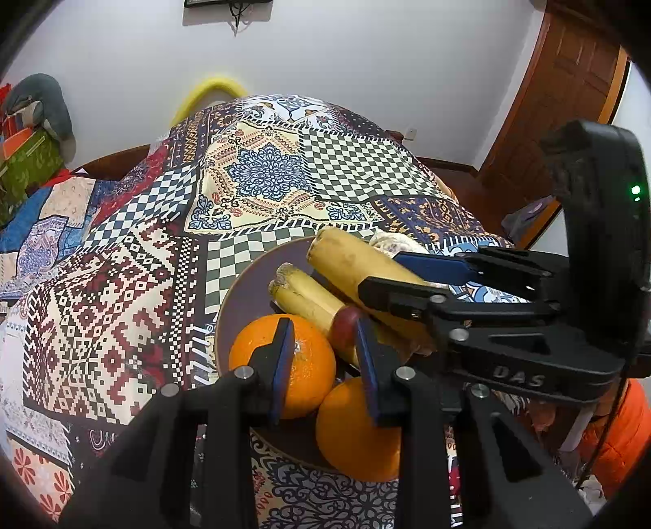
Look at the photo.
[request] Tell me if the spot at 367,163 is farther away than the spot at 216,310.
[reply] Yes
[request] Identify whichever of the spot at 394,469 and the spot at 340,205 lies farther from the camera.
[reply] The spot at 340,205
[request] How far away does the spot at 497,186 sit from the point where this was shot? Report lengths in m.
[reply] 1.664 meters
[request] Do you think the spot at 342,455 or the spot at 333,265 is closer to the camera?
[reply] The spot at 342,455
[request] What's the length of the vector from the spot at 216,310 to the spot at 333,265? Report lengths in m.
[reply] 0.098 meters
